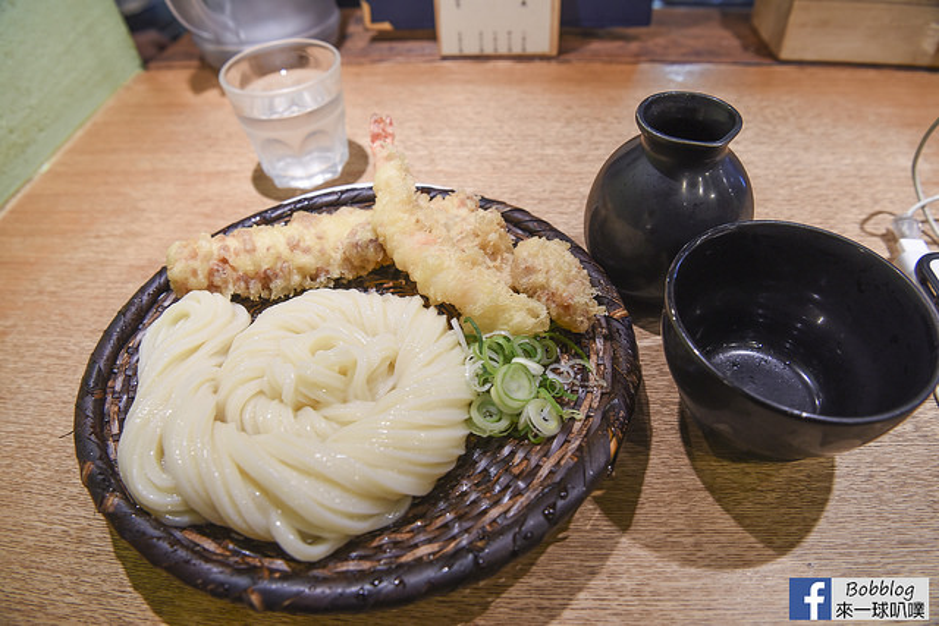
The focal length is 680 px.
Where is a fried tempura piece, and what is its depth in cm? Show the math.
Location: (278, 257)
Edge pixels: (169, 271), (377, 242)
Apparent span = √((377 − 169)² + (271 − 242)²) = 210 px
Real span ≈ 11.7 cm
Depth = focal length × real span ÷ apparent span = 680 × 11.7 ÷ 210 = 37.9 cm
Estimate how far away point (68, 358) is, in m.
0.41
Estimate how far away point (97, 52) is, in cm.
61.1
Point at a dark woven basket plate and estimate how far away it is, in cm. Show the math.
Location: (436, 521)
Edge pixels: (88, 490), (616, 446)
Apparent span = √((616 − 88)² + (490 − 446)²) = 530 px
Real span ≈ 21.6 cm
Depth = focal length × real span ÷ apparent span = 680 × 21.6 ÷ 530 = 27.7 cm
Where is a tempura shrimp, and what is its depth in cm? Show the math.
Location: (448, 245)
Edge pixels: (371, 119), (528, 333)
Apparent span = √((528 − 371)² + (333 − 119)²) = 265 px
Real span ≈ 14.0 cm
Depth = focal length × real span ÷ apparent span = 680 × 14.0 ÷ 265 = 35.9 cm
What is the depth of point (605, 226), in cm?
36.4
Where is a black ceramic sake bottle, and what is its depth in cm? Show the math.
Location: (665, 189)
Edge pixels: (614, 283), (718, 98)
Apparent span = √((718 − 614)² + (283 − 98)²) = 212 px
Real span ≈ 10.7 cm
Depth = focal length × real span ÷ apparent span = 680 × 10.7 ÷ 212 = 34.3 cm
